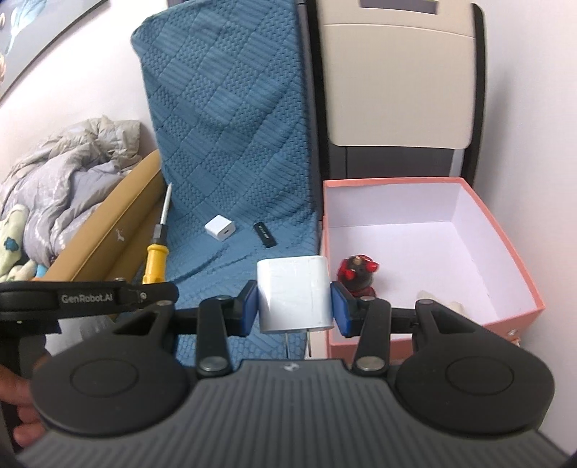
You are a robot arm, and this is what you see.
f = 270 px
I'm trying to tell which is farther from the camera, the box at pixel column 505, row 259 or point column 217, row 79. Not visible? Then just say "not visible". Between the box at pixel column 505, row 259 and point column 217, row 79, the one lying at greater depth is point column 217, row 79.
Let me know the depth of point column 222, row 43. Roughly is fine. The camera's distance to point column 222, row 43 comes out to 382 millimetres.
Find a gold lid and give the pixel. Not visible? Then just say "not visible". not visible
